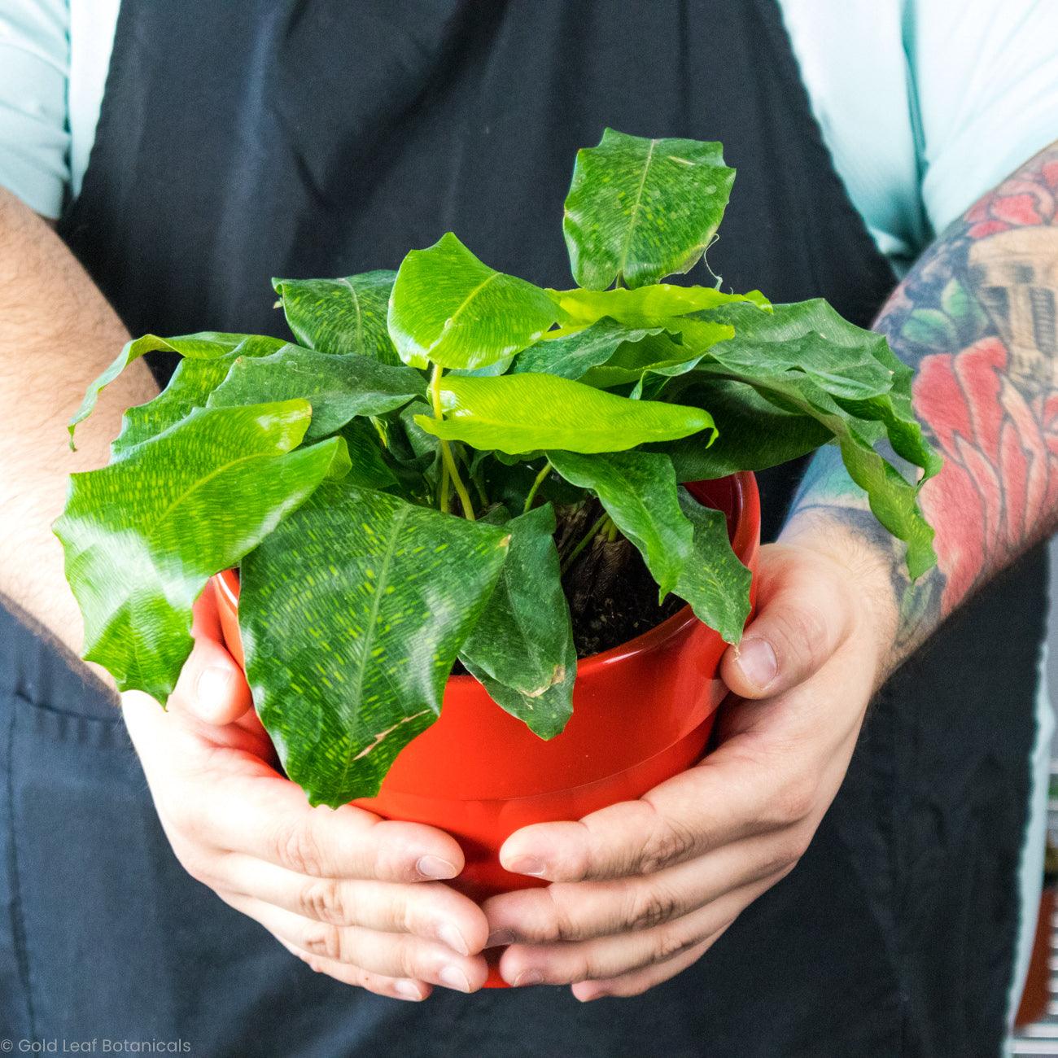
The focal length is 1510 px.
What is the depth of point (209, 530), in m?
0.362
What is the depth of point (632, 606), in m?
0.468
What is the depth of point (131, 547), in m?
0.365
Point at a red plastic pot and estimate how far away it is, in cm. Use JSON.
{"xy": [593, 747], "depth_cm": 44.4}
